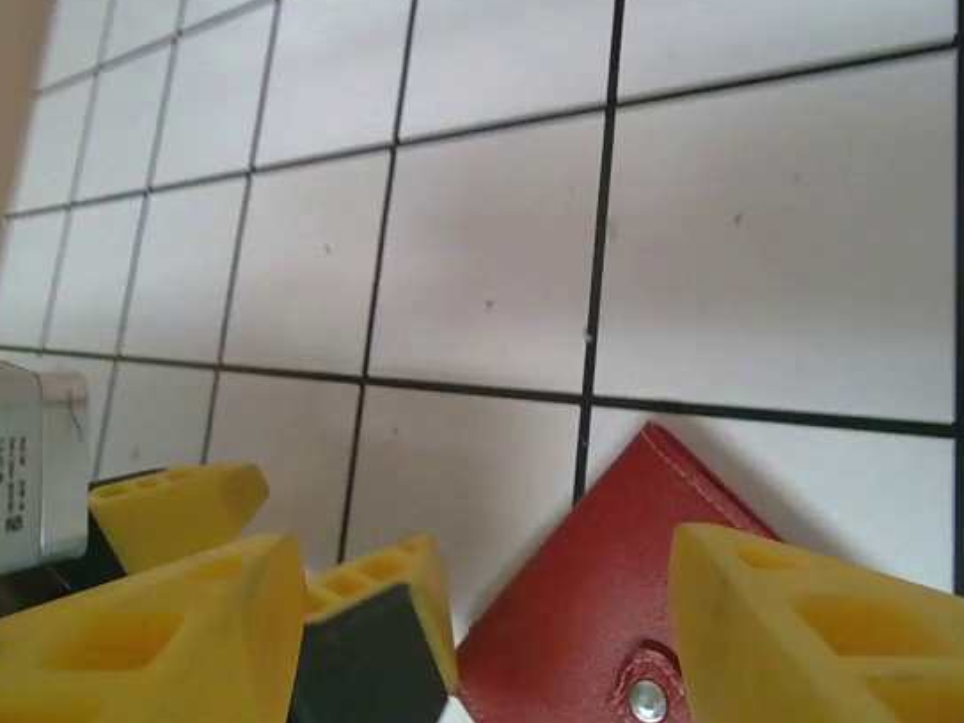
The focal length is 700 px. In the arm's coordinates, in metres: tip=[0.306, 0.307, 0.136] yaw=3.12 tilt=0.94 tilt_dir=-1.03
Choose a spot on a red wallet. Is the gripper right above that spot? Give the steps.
Red wallet: pixel (577, 636)
Spot straight below the gripper: (752, 538)
Offset right in the picture ≈ -0.050 m
Offset up in the picture ≈ -0.027 m
Picture right, in the arm's axes = (cos(yaw), sin(yaw)) = (cos(3.12), sin(3.12)) = (-1.000, 0.022)
Picture up, in the arm's axes = (-sin(yaw), cos(yaw)) = (-0.022, -1.000)
Move = offset right × picture right + offset up × picture up = -0.050 × (-1.000, 0.022) + (-0.027) × (-0.022, -1.000) = (0.051, 0.026) m
Goal = tip + move = (0.306, 0.307) + (0.051, 0.026) = (0.357, 0.333) m
Length of the move = √(0.051² + 0.026²) = 0.057 m
Lined up (within 0.02 m)? 0.057 ≥ 0.02, so no
